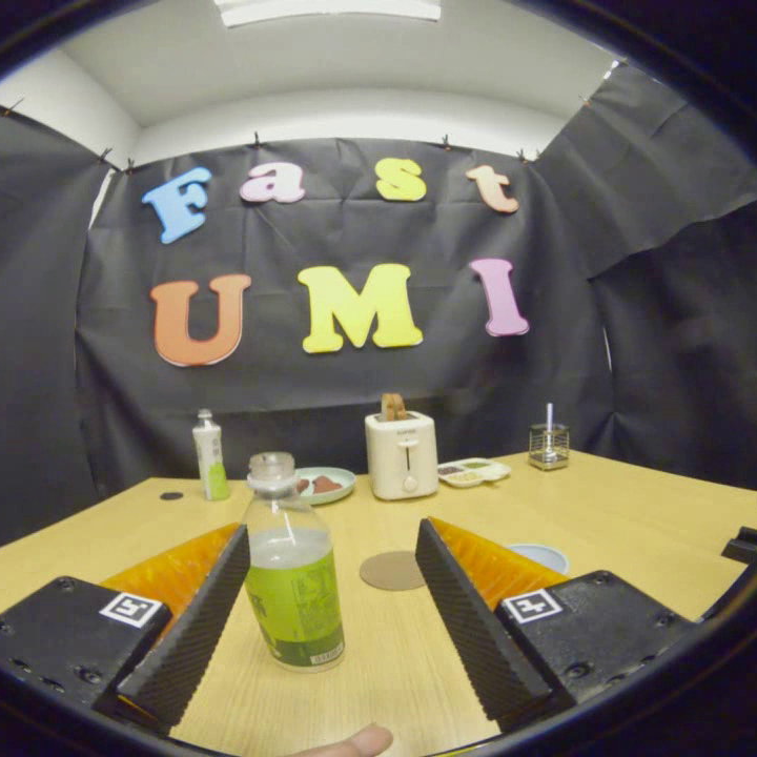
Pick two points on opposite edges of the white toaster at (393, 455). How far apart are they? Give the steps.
Real size ≈ 12.4 cm
Opposite edges: (368, 457), (435, 452)
Size in pixels = √((435 − 368)² + (457 − 452)²) = 67 px
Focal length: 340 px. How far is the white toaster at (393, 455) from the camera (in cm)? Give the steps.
Distance = focal length × real size / size in pixels = 340 × 12.4 / 67 = 62.9 cm
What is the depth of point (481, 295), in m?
0.951
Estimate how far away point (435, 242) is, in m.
0.981
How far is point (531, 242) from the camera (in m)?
0.962
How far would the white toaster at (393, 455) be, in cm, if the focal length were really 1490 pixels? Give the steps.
Distance = focal length × real size / size in pixels = 1490 × 12.4 / 67 = 275.8 cm
